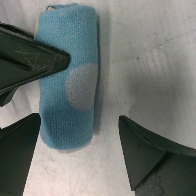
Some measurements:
How far should you strafe to line up with the blue towel located at x=70, y=81? Left 0.8 centimetres.
